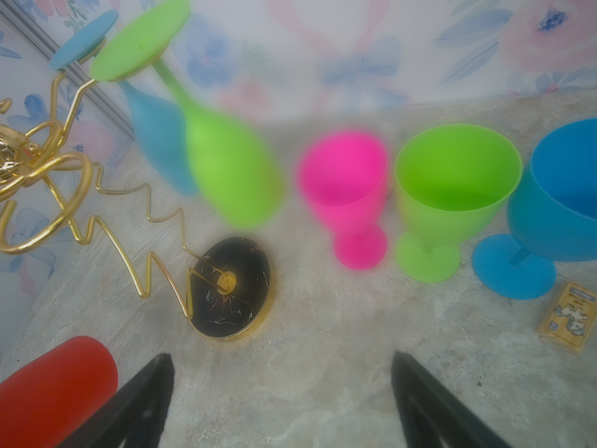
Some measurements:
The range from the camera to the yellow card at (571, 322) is 24cm.
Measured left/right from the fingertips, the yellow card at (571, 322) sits 28cm to the right.
